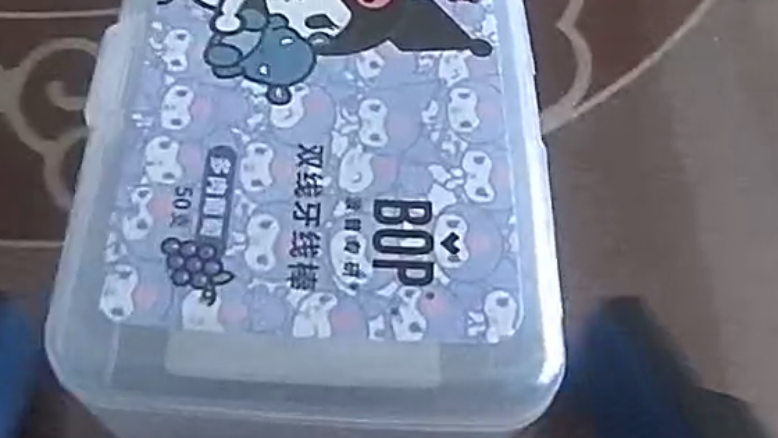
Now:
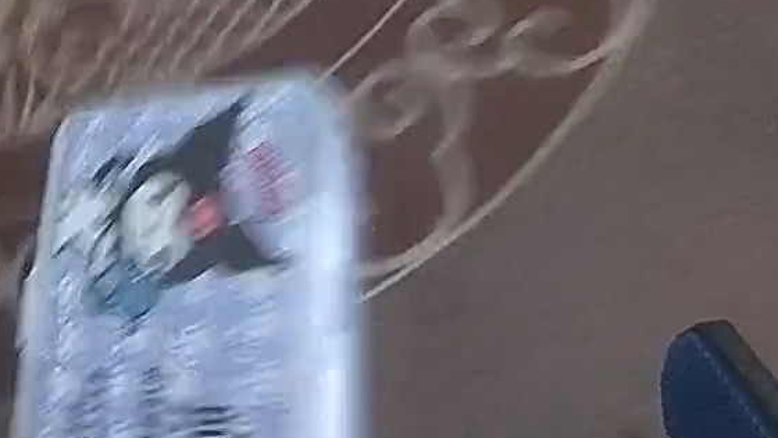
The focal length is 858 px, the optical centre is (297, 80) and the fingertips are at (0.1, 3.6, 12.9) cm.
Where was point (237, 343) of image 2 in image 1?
[437, 125]
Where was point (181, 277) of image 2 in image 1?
[346, 48]
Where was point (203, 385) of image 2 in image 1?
[389, 174]
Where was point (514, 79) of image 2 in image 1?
out of view
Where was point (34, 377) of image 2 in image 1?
[114, 152]
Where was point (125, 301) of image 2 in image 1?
[269, 65]
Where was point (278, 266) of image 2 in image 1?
[476, 50]
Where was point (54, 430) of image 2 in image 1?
[152, 220]
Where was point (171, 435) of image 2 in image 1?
[345, 234]
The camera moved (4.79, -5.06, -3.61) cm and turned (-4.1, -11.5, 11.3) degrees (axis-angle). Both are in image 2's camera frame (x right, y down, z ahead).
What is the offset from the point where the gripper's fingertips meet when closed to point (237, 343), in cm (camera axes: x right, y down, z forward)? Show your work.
In image 1: (437, 125)
Lens distortion: small
With the camera's turn undone = (437, 125) rotated by (4.1, 11.5, -11.3) degrees = (622, 17)
Shift in x = 622 − 237 = 385 px
Pixels from centre = 622 − 297 = 325 px
Depth = (focal length × move right − pixels from centre × move ahead) / shift = (858 × 4.79 − 325 × (-3.61)) / 385 = (4109.82 − (-1173.25)) / 385 = 5283.07 / 385 = 13.7 cm
Right of the camera = (x − centre x) × depth / focal length = (237 − 297) × 13.7 / 858 = -1.0 cm
Down from the camera = (y − centre y) × depth / focal length = (343 − 80) × 13.7 / 858 = 4.2 cm
From the fingertips = (right, down, depth) − fingertips = (-1.0, 4.2, 13.7) − (0.1, 3.6, 12.9) = (-1.1, 0.6, 0.8) cm
Is that point where the fingertips would close? maybe
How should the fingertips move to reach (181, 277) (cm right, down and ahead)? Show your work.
In image 1: (346, 48)
Lens distortion: small
With the camera's turn undone = (346, 48) rotated by (4.1, 11.5, -11.3) degrees = (509, -42)
Shift in x = 509 − 181 = 328 px
Pixels from centre = 509 − 297 = 212 px
Depth = (focal length × move right − pixels from centre × move ahead) / shift = (858 × 4.79 − 212 × (-3.61)) / 328 = (4109.82 − (-765.32)) / 328 = 4875.14 / 328 = 14.9 cm
Right of the camera = (x − centre x) × depth / focal length = (181 − 297) × 14.9 / 858 = -2.0 cm
Down from the camera = (y − centre y) × depth / focal length = (277 − 80) × 14.9 / 858 = 3.4 cm
From the fingertips = (right, down, depth) − fingertips = (-2.0, 3.4, 14.9) − (0.1, 3.6, 12.9) = (-2.1, -0.2, 2.0) cm
Is that point where the fingertips would close? no
